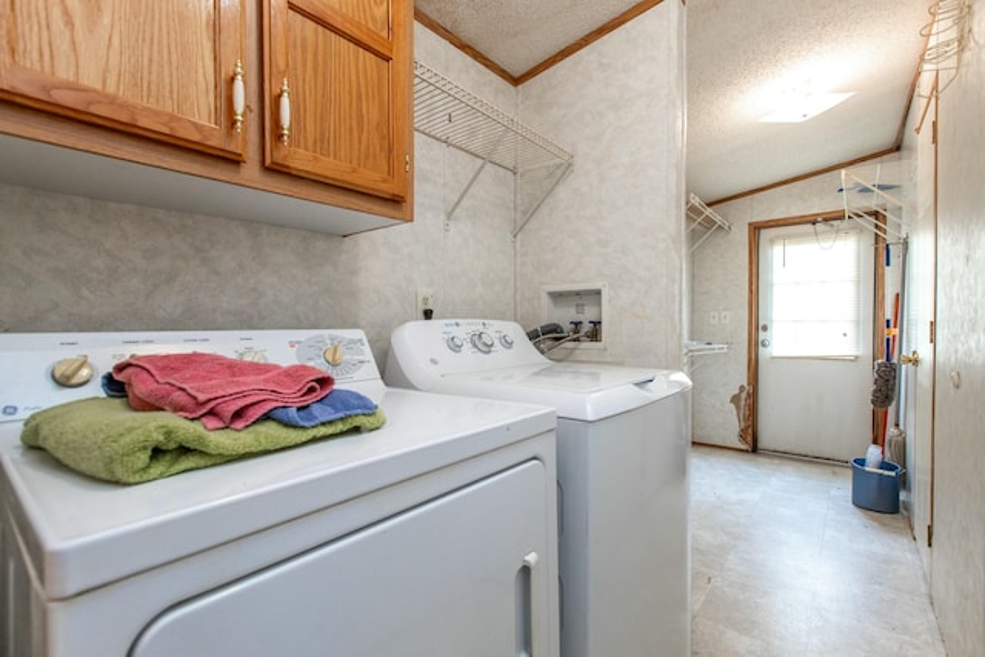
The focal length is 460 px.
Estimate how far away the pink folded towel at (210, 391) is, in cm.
67.0
